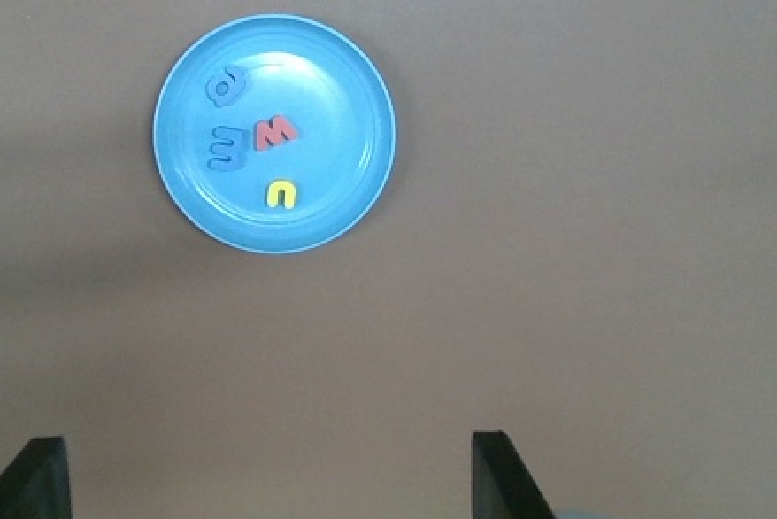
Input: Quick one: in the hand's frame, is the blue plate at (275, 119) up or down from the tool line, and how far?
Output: Up: 7.4 centimeters.
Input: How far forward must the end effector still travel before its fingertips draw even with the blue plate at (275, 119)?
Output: 42.1 centimeters.
